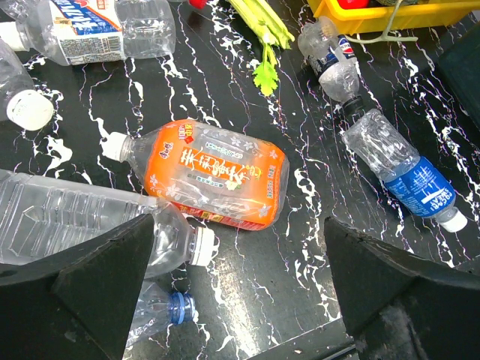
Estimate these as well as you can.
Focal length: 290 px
Which direction of camera yaw, left or right, would bring the blue-labelled bottle at (409,172) closer to the middle of the image?
(A) right
(B) left
Answer: A
Is the blue-labelled bottle at (409,172) less or more of a hazard to an arm working on the right side of the view than to one on the left?
(A) less
(B) more
Answer: B
